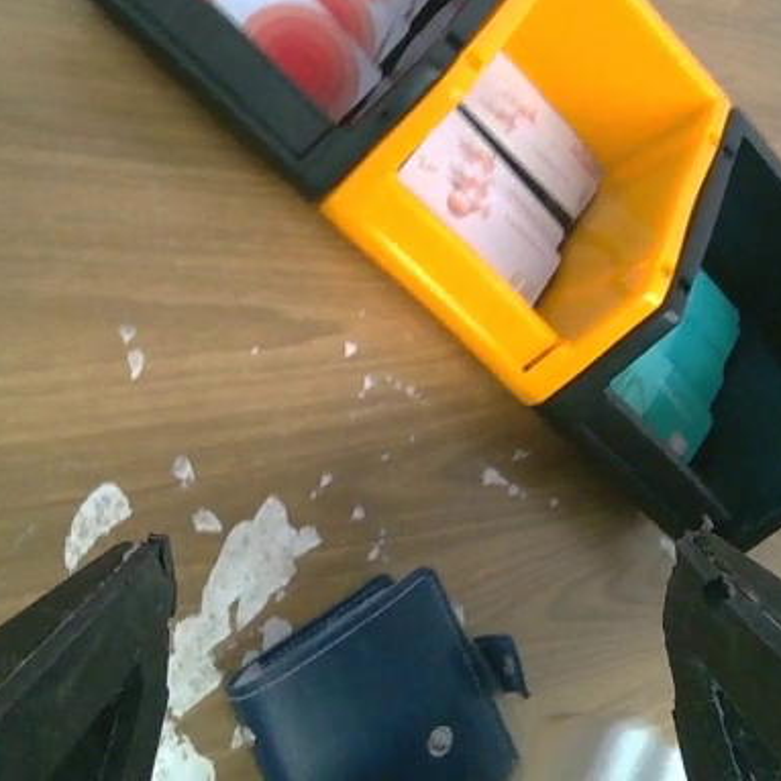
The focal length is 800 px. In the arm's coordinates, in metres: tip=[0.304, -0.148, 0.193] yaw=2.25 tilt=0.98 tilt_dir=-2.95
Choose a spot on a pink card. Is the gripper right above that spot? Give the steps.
Pink card: pixel (506, 102)
Where the gripper would land: (69, 610)
Offset right in the picture ≈ 0.166 m
Offset up in the picture ≈ 0.231 m
Picture right, in the arm's axes = (cos(yaw), sin(yaw)) = (cos(2.25), sin(2.25)) = (-0.628, 0.778)
Picture up, in the arm's axes = (-sin(yaw), cos(yaw)) = (-0.778, -0.628)
Move = offset right × picture right + offset up × picture up = 0.166 × (-0.628, 0.778) + 0.231 × (-0.778, -0.628) = (-0.284, -0.016) m
Target = tip + move = (0.304, -0.148) + (-0.284, -0.016) = (0.020, -0.164) m
Distance to move = √((-0.284)² + (-0.016)²) = 0.284 m
Lined up (within 0.02 m)? 0.284 ≥ 0.02, so no
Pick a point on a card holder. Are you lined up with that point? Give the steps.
Card holder: pixel (380, 690)
Where the gripper would land: (69, 610)
Offset right in the picture ≈ 0.092 m
Offset up in the picture ≈ -0.024 m
Picture right, in the arm's axes = (cos(yaw), sin(yaw)) = (cos(2.25), sin(2.25)) = (-0.628, 0.778)
Picture up, in the arm's axes = (-sin(yaw), cos(yaw)) = (-0.778, -0.628)
Move = offset right × picture right + offset up × picture up = 0.092 × (-0.628, 0.778) + (-0.024) × (-0.778, -0.628) = (-0.039, 0.087) m
Target = tip + move = (0.304, -0.148) + (-0.039, 0.087) = (0.265, -0.061) m
Distance to move = √((-0.039)² + 0.087²) = 0.095 m
Lined up (within 0.02 m)? 0.095 ≥ 0.02, so no
